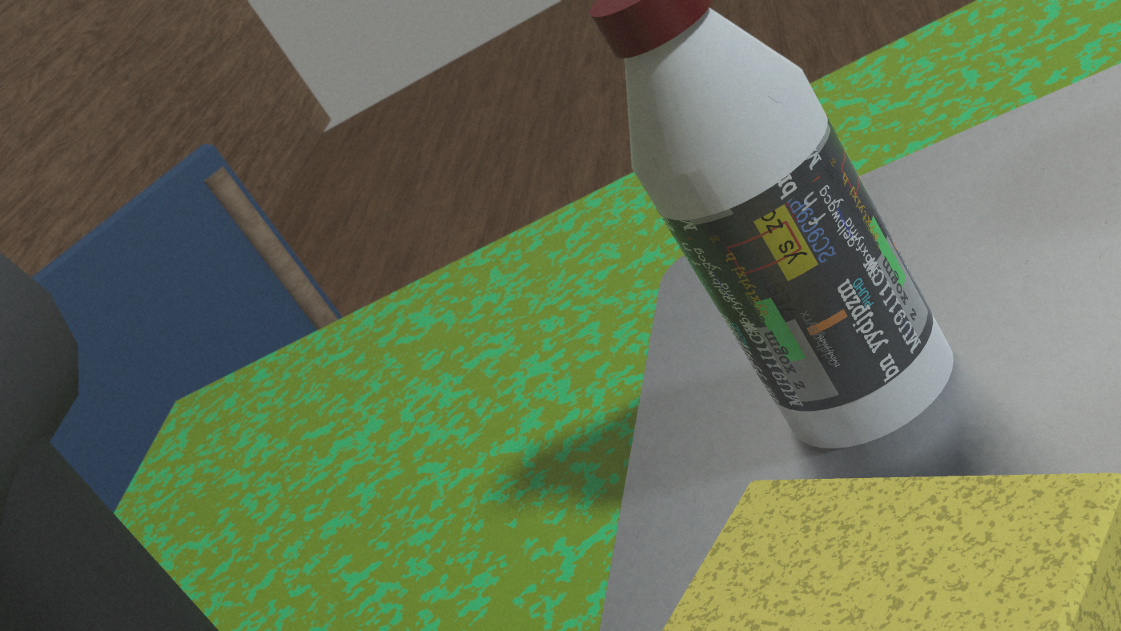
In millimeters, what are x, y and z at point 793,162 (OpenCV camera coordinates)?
(61, -40, 381)

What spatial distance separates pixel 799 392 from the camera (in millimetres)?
415

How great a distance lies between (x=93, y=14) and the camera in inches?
166.51

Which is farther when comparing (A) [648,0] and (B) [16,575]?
(A) [648,0]

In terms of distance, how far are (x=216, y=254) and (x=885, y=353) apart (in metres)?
1.32

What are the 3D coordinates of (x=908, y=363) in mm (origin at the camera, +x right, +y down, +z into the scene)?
(99, 14, 409)

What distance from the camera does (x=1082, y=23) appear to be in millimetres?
561

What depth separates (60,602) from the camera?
0.31 m

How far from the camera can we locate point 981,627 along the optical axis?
0.29 metres

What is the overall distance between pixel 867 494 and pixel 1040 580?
0.06m

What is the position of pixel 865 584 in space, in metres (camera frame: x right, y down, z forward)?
(0.068, 0.060, 0.321)

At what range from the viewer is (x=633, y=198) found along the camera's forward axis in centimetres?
66.2

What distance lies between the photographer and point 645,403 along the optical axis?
504 millimetres

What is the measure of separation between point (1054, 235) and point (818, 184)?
0.11 meters

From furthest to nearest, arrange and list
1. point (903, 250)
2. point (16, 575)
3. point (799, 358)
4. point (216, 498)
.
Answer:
point (216, 498), point (903, 250), point (799, 358), point (16, 575)

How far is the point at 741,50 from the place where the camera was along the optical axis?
1.246 feet

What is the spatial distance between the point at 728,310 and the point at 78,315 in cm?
128.2

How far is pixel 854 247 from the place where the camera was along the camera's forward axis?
0.40 m

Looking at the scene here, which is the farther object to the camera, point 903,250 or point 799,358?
point 903,250

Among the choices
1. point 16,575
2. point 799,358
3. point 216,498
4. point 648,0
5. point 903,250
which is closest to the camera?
point 16,575

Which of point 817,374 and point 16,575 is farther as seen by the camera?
point 817,374

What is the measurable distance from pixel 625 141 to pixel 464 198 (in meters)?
0.52

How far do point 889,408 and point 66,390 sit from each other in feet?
0.73
